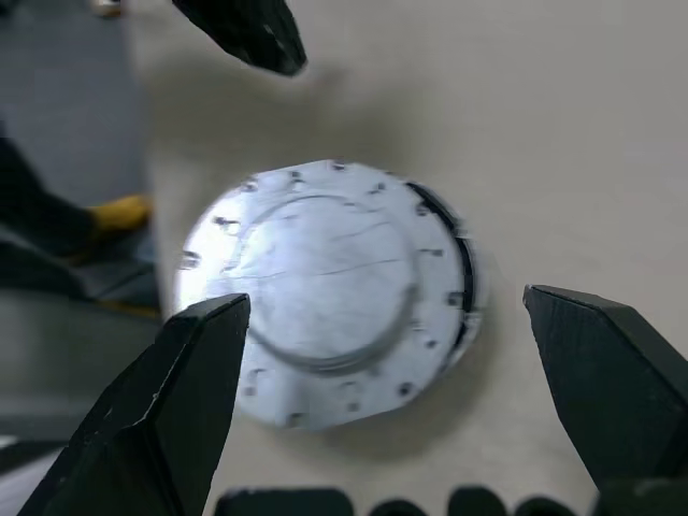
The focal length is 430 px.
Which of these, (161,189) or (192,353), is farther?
(161,189)

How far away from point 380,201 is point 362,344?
0.049 metres

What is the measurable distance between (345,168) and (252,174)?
0.229 feet

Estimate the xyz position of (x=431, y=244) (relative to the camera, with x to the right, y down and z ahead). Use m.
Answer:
(0.030, -0.005, 0.139)

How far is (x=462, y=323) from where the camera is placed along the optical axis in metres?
0.139

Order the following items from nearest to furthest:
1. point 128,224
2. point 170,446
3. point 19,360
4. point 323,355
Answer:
point 170,446 → point 323,355 → point 19,360 → point 128,224

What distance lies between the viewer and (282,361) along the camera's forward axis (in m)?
0.131

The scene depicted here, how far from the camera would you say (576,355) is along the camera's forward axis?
0.080 m

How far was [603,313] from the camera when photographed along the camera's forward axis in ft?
0.244

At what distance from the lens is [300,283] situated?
0.133 metres

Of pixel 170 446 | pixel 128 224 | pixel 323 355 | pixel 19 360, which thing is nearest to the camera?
pixel 170 446

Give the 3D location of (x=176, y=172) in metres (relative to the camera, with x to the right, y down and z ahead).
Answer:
(-0.082, -0.044, 0.209)

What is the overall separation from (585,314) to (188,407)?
2.82 inches

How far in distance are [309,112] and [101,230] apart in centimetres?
89.2

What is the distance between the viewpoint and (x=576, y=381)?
79 millimetres

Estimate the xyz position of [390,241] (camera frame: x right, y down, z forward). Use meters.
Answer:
(0.016, -0.006, 0.137)

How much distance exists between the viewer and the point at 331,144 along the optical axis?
207 mm

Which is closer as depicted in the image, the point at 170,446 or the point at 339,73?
the point at 170,446

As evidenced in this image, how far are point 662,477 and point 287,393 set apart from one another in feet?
0.309

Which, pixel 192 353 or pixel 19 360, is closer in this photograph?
pixel 192 353

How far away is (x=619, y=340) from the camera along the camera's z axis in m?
0.068

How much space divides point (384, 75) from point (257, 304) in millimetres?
154

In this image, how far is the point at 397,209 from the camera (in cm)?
14.3
